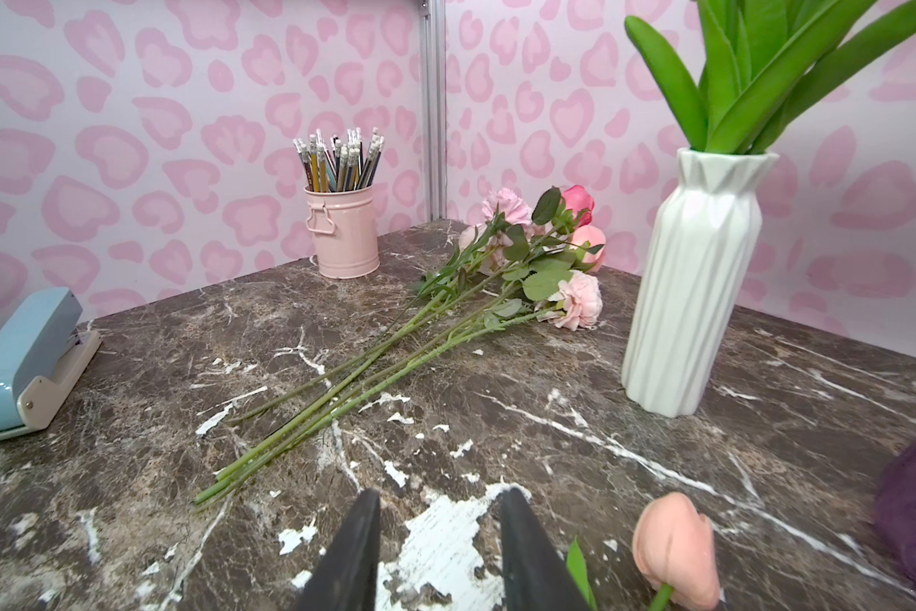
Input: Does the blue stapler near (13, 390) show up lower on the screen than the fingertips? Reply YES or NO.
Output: NO.
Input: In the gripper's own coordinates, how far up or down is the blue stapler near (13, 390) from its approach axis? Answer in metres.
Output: Go 0.097 metres down.
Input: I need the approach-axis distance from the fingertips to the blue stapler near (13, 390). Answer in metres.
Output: 0.156 metres forward.
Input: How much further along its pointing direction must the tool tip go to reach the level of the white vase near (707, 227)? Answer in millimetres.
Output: Around 166 millimetres to go.
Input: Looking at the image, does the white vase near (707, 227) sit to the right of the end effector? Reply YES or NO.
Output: YES.
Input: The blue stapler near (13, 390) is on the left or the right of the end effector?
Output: Pretty sure it's left.
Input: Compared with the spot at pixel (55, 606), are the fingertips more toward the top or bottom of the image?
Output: The fingertips are closer to the top edge than the spot at pixel (55, 606).
